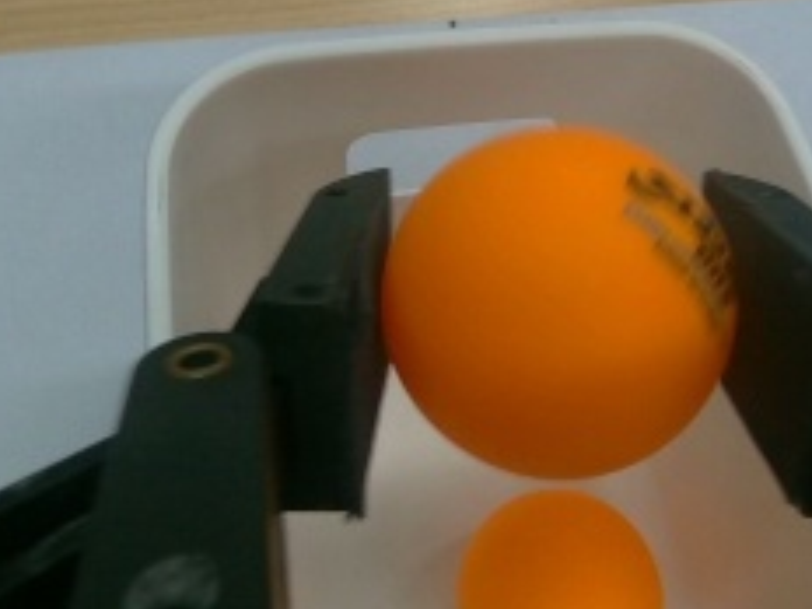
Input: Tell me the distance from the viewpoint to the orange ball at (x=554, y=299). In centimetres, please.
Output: 8.0cm.
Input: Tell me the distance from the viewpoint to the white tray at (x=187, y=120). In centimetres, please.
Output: 10.9cm.
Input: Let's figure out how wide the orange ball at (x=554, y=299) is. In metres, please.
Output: 0.041m.
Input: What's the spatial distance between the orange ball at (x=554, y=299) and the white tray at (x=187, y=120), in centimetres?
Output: 6.2cm.
